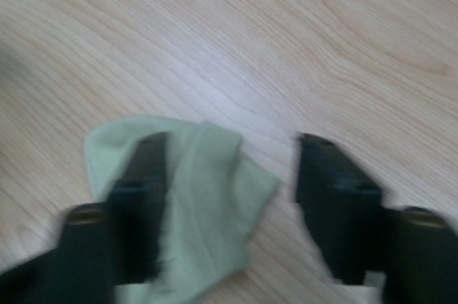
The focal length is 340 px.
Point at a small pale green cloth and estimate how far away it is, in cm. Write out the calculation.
Pixel: (221, 188)
Edges: (170, 119), (209, 289)
Span in pixels = √((209 − 170)² + (289 − 119)²) = 174 px
True span ≈ 8.9 cm
Distance from the camera = focal length × true span ÷ span in pixels = 340 × 8.9 ÷ 174 = 17.4 cm
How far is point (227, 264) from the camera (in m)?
0.16
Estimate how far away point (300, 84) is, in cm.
19.5
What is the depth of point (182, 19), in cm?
21.4
